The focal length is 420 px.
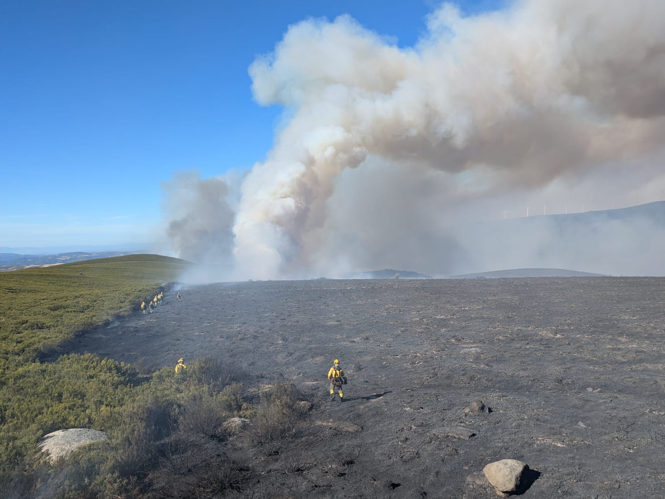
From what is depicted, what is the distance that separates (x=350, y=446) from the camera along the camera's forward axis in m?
10.7

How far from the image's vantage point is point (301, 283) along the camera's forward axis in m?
55.6

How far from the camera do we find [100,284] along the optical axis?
6230cm

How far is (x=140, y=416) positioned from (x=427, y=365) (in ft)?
35.9

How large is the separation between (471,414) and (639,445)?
398 cm

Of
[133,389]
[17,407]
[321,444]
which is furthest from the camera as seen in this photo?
[133,389]

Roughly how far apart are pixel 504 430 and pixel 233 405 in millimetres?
8423

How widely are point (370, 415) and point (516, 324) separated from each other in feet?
51.2

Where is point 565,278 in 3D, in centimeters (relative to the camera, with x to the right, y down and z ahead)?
(2826, 353, 5079)

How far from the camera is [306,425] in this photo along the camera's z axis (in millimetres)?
12391

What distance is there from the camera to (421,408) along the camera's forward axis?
12967 millimetres

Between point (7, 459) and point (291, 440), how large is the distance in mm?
6579

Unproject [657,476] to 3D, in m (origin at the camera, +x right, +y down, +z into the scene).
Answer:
(6.55, 4.58, 8.39)

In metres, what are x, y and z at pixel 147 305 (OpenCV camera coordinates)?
(-17.84, 5.42, 40.81)

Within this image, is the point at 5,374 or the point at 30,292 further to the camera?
the point at 30,292

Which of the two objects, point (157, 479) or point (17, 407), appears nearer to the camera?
point (157, 479)

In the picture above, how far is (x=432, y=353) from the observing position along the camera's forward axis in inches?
768

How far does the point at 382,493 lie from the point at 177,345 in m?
18.4

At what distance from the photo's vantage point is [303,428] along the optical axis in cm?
1218

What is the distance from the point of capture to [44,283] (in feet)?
193

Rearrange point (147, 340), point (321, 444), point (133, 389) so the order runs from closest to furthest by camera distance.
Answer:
point (321, 444) → point (133, 389) → point (147, 340)

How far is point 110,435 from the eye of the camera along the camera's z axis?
1131cm
